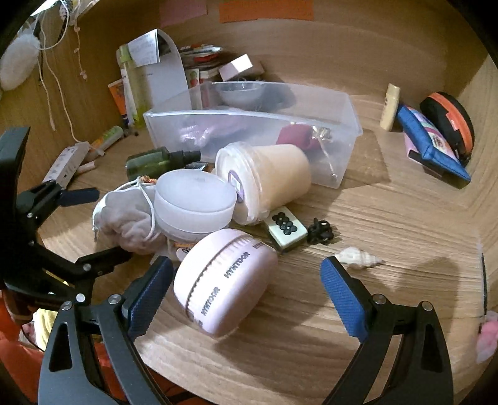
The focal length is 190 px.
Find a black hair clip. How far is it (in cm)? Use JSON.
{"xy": [321, 232], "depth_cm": 14.9}
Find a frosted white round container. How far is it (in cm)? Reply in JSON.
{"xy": [194, 202], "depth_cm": 13.0}
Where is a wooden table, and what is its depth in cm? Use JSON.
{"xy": [389, 218], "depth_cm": 16.1}
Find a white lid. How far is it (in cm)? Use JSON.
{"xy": [250, 182], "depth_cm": 13.0}
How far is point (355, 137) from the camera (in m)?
0.14
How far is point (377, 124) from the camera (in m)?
0.31
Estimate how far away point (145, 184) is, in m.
0.16
